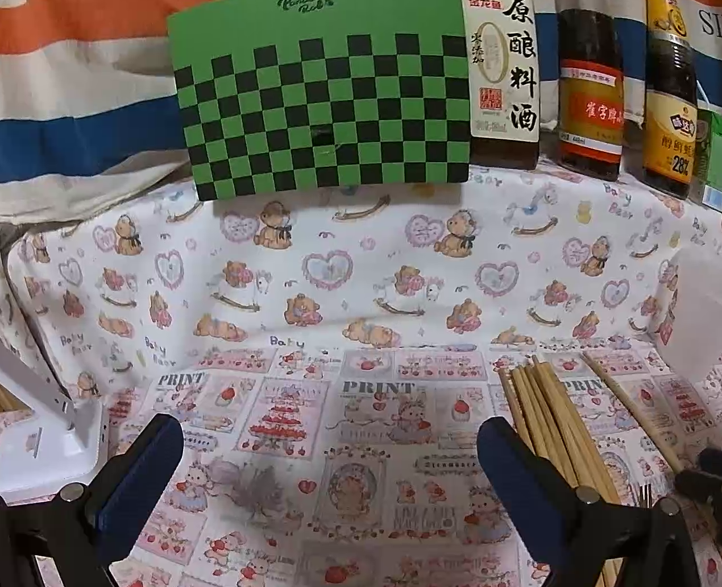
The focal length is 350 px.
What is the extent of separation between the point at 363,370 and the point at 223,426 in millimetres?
118

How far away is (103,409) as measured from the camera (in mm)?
220

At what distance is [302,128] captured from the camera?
187 millimetres

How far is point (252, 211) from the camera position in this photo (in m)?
0.236

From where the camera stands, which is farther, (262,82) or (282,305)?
(282,305)

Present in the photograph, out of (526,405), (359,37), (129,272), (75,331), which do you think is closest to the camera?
(359,37)

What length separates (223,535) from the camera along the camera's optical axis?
5.90 inches

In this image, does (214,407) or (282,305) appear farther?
(282,305)

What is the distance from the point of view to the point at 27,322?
0.281 metres

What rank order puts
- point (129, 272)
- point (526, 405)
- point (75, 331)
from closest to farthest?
point (526, 405) < point (129, 272) < point (75, 331)

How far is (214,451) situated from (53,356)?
0.265 metres

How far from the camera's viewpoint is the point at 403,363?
281 millimetres

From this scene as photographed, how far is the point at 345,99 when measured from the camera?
7.02 inches

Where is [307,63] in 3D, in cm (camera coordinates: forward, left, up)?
(16.6, 2.7, 13.1)

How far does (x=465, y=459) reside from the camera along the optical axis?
195mm

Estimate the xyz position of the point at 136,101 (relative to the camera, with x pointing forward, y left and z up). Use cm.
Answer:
(21.7, 18.3, 16.8)

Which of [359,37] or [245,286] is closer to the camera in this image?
[359,37]

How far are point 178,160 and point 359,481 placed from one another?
0.307 meters

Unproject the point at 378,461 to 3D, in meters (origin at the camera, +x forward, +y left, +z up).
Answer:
(0.199, -0.013, -0.103)

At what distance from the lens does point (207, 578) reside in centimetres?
12.4

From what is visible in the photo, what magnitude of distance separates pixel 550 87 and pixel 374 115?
0.621 ft

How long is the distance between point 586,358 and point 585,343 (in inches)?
0.97

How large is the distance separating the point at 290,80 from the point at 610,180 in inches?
10.74
